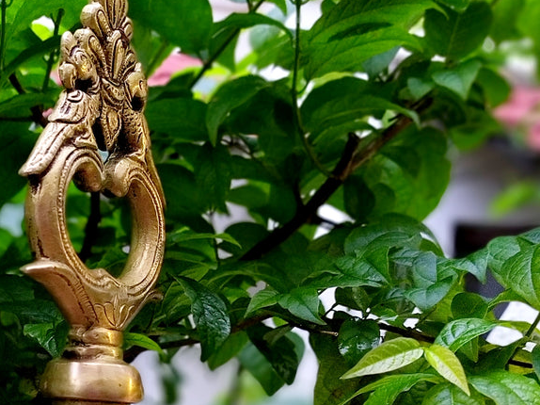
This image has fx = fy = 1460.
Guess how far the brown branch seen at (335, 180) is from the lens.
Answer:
16.9 in.
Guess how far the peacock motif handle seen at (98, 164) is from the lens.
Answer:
13.8 in.
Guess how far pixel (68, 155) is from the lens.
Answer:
13.4 in.
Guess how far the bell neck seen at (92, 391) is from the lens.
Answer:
13.7 in.
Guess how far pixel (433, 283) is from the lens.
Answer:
14.5 in.
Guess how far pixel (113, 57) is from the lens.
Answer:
13.9 in.
